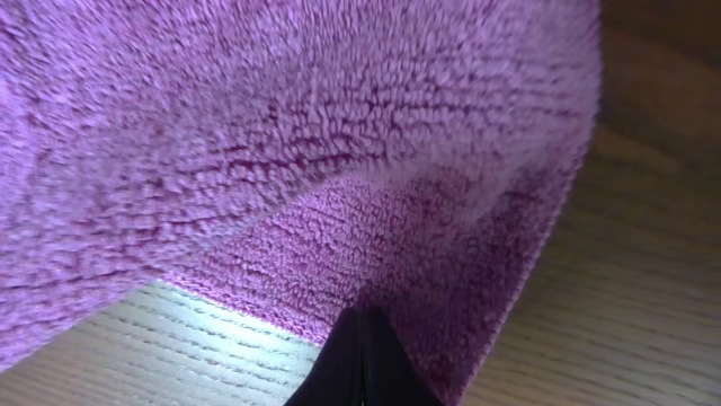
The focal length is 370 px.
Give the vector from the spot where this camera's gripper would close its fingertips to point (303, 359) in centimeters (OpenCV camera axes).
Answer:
(-1.6, 1.3, 1.5)

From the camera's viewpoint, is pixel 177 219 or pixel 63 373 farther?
pixel 63 373

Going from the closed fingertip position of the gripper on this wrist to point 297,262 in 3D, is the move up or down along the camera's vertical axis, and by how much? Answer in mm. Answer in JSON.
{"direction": "up", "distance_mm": 18}

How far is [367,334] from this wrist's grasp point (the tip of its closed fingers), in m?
0.018

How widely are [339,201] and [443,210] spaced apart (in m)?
0.027

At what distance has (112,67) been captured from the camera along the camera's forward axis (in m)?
0.095

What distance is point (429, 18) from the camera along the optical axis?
8.5cm

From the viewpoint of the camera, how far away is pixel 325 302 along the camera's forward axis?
0.103 m

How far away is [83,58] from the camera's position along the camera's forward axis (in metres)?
0.095

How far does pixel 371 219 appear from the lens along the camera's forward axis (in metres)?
0.097

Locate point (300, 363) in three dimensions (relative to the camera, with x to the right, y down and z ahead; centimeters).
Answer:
(-1.7, 4.9, 11.0)

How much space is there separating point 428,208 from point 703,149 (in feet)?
0.217

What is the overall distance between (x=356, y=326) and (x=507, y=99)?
0.208 feet

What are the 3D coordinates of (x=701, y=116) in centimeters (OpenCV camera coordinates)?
(8.0, -2.0, 8.5)

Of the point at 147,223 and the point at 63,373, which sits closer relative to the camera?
the point at 147,223

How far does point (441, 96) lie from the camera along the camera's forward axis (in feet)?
0.287

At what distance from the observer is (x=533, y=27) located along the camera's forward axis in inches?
3.27

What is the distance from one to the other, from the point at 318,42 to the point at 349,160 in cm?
3.0

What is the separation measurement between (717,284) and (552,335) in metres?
0.042

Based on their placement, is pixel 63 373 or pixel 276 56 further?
pixel 63 373

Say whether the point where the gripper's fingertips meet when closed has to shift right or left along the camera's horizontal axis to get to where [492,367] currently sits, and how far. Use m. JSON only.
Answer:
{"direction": "right", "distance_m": 0.039}

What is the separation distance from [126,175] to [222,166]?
0.093ft

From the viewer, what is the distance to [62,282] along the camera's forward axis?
106 millimetres

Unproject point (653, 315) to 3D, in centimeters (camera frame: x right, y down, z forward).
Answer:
(7.9, 3.0, 9.6)

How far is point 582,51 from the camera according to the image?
0.274 ft
